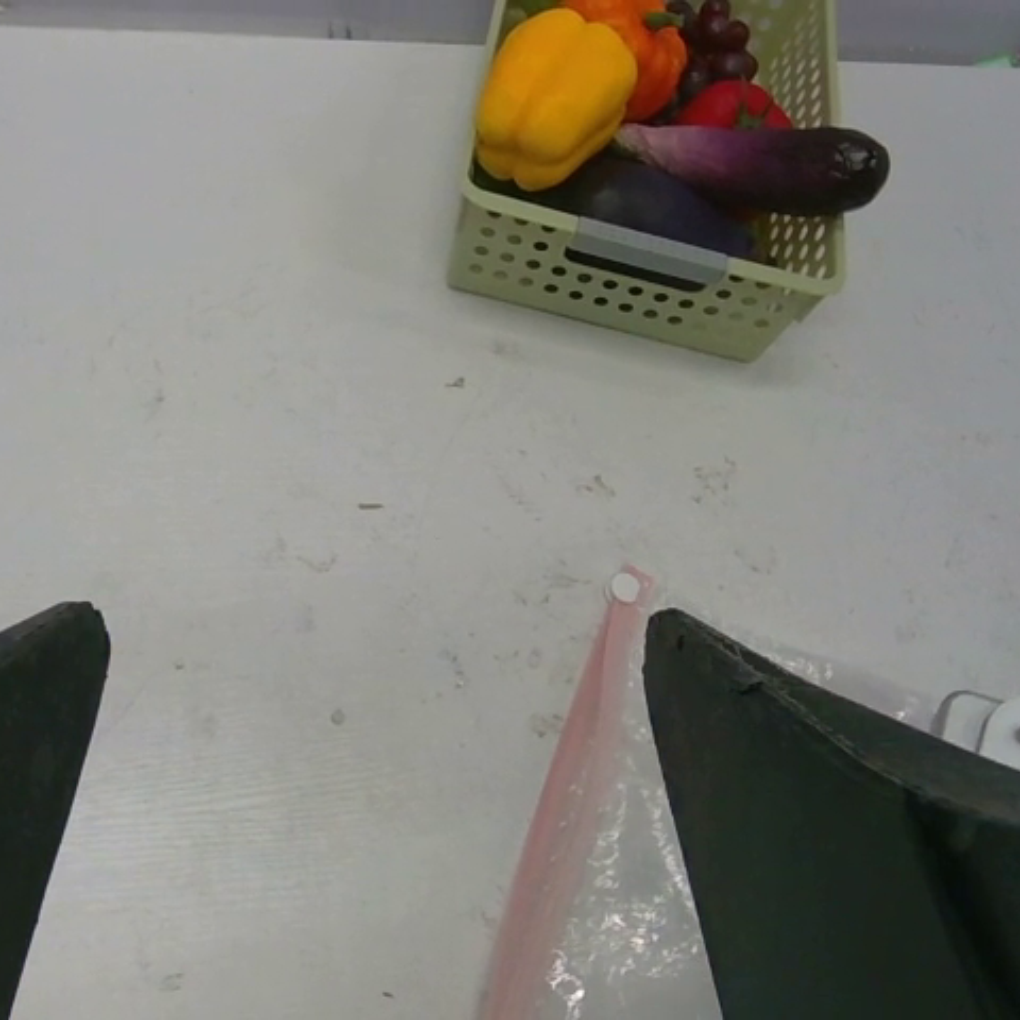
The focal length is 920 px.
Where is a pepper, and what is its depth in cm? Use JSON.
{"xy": [555, 96], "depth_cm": 45.5}
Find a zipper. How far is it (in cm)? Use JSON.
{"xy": [570, 808], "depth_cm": 42.0}
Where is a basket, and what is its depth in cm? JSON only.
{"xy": [653, 287], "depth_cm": 50.1}
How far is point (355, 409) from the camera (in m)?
0.50
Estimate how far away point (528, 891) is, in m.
0.40
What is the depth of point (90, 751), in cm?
40.1
